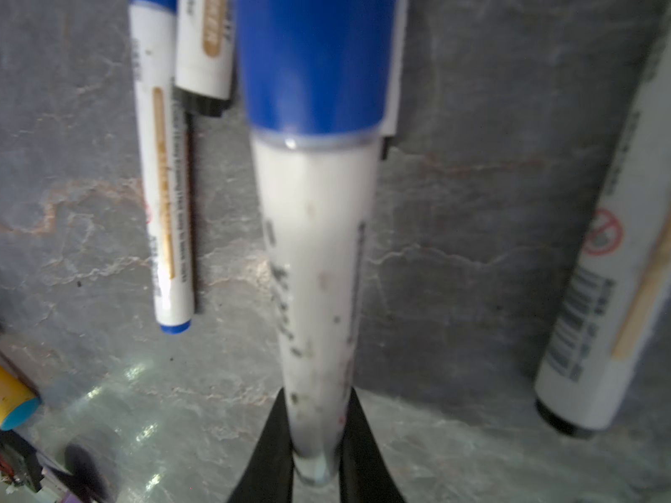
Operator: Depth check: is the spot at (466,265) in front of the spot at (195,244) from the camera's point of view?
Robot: Yes
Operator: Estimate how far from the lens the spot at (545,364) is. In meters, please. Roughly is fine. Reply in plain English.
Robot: Looks like 0.07m.
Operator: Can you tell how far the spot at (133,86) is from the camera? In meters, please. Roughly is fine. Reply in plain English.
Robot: Depth: 0.09m.
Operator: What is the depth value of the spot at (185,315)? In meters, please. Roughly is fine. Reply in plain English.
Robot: Roughly 0.11m from the viewpoint.
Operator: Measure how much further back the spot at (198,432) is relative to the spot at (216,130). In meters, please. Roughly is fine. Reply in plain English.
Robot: 0.07m more distance.
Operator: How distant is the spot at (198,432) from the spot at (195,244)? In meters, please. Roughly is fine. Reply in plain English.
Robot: roughly 0.11m
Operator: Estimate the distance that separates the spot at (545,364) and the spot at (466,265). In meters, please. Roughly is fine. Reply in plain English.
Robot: I'd say 0.03m.
